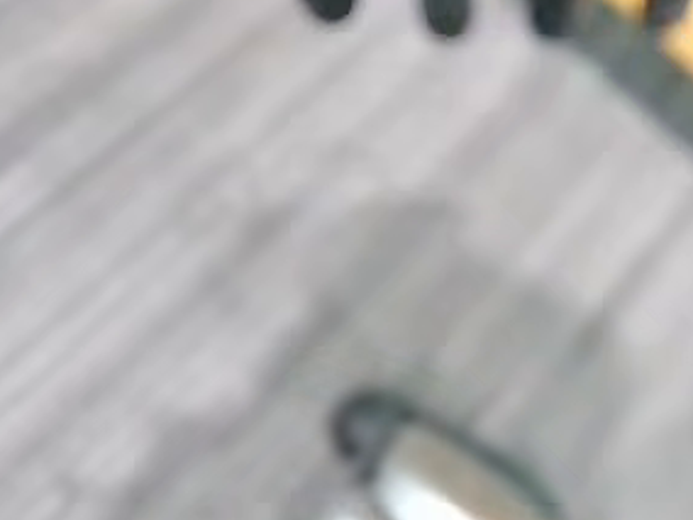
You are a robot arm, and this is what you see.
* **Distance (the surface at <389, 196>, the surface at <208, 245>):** 14 cm
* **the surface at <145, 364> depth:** 56 cm
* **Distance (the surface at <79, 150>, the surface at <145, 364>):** 17 cm
